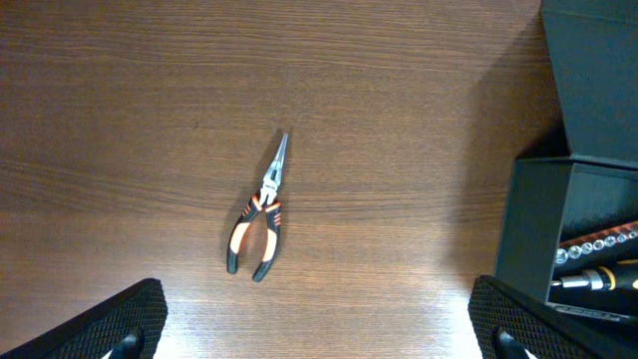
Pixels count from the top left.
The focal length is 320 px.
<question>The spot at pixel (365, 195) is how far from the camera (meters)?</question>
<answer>0.367</answer>
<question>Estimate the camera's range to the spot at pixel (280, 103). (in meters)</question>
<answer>0.361</answer>
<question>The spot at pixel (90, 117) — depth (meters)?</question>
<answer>0.361</answer>
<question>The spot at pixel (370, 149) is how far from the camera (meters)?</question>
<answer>0.364</answer>
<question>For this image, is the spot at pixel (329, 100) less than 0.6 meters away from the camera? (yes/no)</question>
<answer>yes</answer>
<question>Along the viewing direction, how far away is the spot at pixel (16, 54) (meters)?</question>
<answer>0.357</answer>
